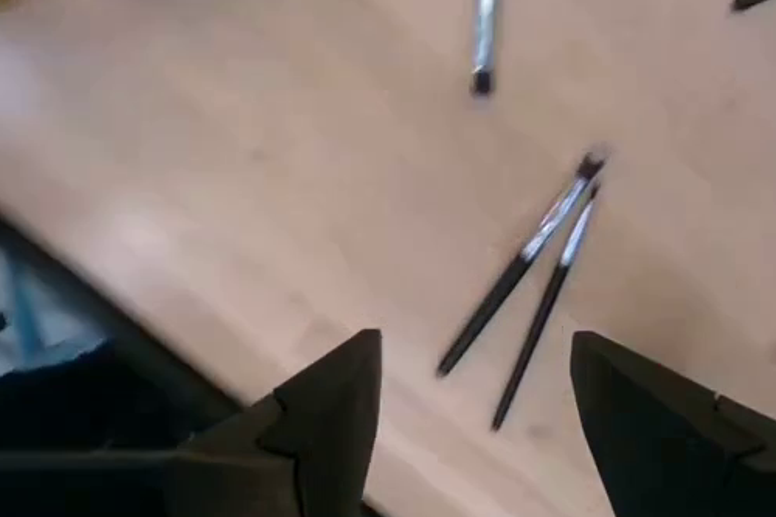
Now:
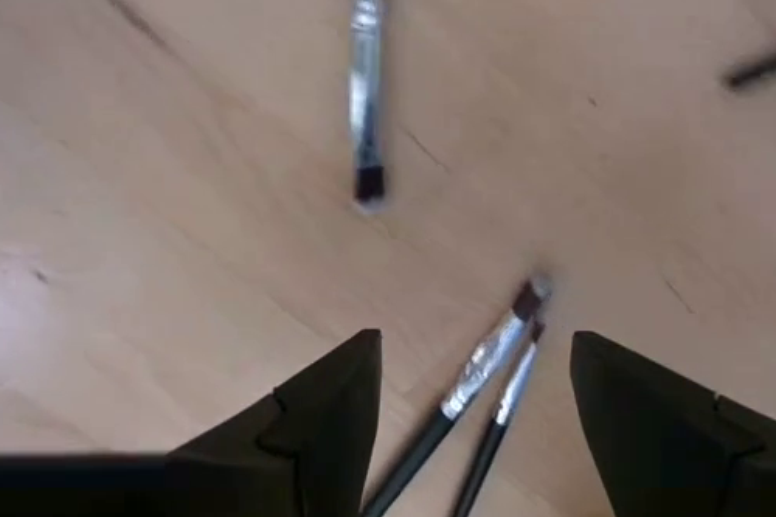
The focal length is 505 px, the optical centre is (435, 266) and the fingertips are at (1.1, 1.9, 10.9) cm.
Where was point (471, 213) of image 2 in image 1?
[550, 105]
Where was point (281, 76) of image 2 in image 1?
[430, 11]
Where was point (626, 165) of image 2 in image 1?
[660, 69]
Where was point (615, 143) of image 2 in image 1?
[653, 53]
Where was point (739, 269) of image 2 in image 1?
[743, 148]
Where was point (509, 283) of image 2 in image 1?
[574, 156]
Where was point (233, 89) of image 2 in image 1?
[398, 21]
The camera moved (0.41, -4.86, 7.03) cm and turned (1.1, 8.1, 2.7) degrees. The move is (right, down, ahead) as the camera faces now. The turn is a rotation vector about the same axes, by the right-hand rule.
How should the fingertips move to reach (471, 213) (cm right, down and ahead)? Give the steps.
Same point in image 1: (550, 105)
Lens distortion: small
Without the rotation = (550, 105) rotated by (-1.1, -8.1, -2.7) degrees = (469, 115)
Parallax in y = 115 - 213 = -98 px
Pixels from centre = 115 - 266 = -151 px
Depth = (focal length · move down - pixels from centre · move ahead) / parallax = (505 · (-4.86) - (-151) · 7.03) / (-98) = (-2454.3 - (-1061.53)) / (-98) = -1392.77 / (-98) = 14.2 cm
Right of the camera = (x - centre x) · depth / focal length = (471 - 435) · 14.2 / 505 = 1.0 cm
Down from the camera = (y - centre y) · depth / focal length = (213 - 266) · 14.2 / 505 = -1.5 cm
Offset = (right, down, depth) - fingertips = (1.0, -1.5, 14.2) - (1.1, 1.9, 10.9) = (-0.1, -3.4, 3.3) cm
Would the fingertips close on that exact spot? no
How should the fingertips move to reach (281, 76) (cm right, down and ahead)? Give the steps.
Same point in image 1: (430, 11)
Lens distortion: small
Without the rotation = (430, 11) rotated by (-1.1, -8.1, -2.7) degrees = (347, 22)
Parallax in x = 347 - 281 = 66 px
Pixels from centre = 347 - 435 = -88 px
Depth = (focal length · move right - pixels from centre · move ahead) / parallax = (505 · 0.41 - (-88) · 7.03) / 66 = (207.05 - (-618.64)) / 66 = 825.69 / 66 = 12.5 cm
Right of the camera = (x - centre x) · depth / focal length = (281 - 435) · 12.5 / 505 = -3.8 cm
Down from the camera = (y - centre y) · depth / focal length = (76 - 266) · 12.5 / 505 = -4.7 cm
Offset = (right, down, depth) - fingertips = (-3.8, -4.7, 12.5) - (1.1, 1.9, 10.9) = (-4.9, -6.6, 1.6) cm
Would the fingertips close on that exact spot? no
